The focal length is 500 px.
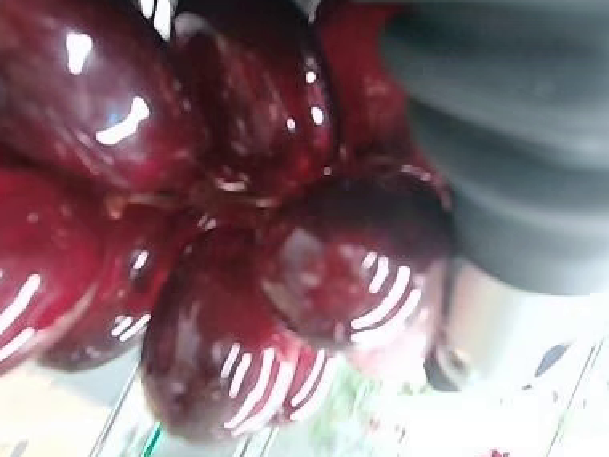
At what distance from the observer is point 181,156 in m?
0.078

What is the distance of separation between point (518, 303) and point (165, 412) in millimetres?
62

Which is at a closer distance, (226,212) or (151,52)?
(151,52)

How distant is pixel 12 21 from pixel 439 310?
0.068 metres

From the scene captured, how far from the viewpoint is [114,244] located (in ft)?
0.273

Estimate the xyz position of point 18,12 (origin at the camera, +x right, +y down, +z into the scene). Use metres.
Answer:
(-0.035, -0.026, 0.063)

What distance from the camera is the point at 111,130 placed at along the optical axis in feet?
0.228

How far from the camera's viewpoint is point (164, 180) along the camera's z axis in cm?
7.9

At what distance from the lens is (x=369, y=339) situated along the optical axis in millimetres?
72

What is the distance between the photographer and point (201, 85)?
0.080 meters

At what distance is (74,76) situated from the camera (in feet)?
0.214

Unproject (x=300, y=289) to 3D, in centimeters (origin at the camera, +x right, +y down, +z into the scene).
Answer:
(-0.1, 0.9, 7.2)

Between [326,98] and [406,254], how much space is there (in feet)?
0.089

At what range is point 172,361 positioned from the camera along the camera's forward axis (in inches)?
3.35

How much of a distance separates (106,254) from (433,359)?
0.055 meters

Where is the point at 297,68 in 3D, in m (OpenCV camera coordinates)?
(-0.001, -0.023, 0.077)

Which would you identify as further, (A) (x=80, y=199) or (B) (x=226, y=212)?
(B) (x=226, y=212)

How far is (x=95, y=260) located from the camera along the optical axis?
0.076 meters

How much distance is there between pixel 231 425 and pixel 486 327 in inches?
1.85

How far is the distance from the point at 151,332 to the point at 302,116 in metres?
0.046
